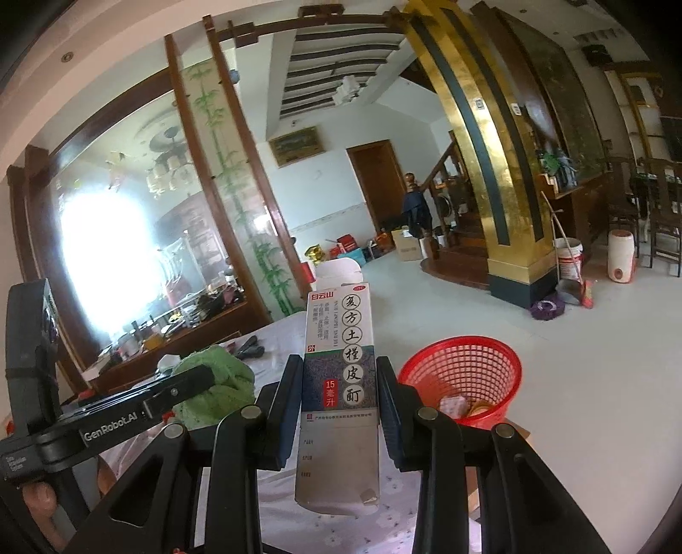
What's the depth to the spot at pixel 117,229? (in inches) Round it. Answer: 44 inches, roughly.
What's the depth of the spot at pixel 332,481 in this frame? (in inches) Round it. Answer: The depth is 3 inches.
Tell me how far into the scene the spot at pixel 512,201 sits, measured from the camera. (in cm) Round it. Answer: The camera is 139 centimeters from the spot at pixel 512,201.
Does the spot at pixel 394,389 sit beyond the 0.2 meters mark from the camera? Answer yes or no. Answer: no
